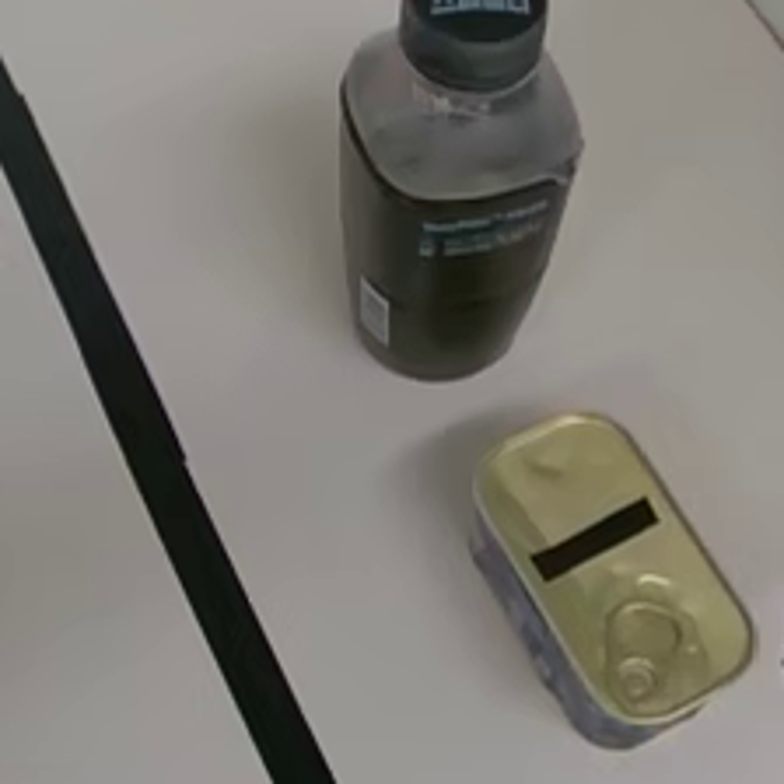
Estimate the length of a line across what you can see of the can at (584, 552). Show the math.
Actual span ≈ 10.3 cm
Edges: (511, 436), (689, 717)
Apparent span = sqrt((689 - 511)^2 + (717 - 436)^2) = 333 px
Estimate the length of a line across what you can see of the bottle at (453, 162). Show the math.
Actual span ≈ 7.1 cm
Edges: (341, 162), (575, 162)
Apparent span = 575 - 341 = 234 px
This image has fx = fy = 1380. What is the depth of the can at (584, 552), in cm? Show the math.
Distance = focal length * actual span / apparent span = 1380 * 10.3 / 333 = 42.7 cm
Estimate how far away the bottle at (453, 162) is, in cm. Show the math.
Distance = focal length * actual span / apparent span = 1380 * 7.1 / 234 = 41.9 cm
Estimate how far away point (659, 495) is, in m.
0.438
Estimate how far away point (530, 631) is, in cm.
44.2
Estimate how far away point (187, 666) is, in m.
0.451
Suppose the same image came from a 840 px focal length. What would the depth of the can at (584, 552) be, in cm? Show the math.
Distance = focal length * actual span / apparent span = 840 * 10.3 / 333 = 26.0 cm
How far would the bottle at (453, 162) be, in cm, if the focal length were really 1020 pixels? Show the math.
Distance = focal length * actual span / apparent span = 1020 * 7.1 / 234 = 30.9 cm
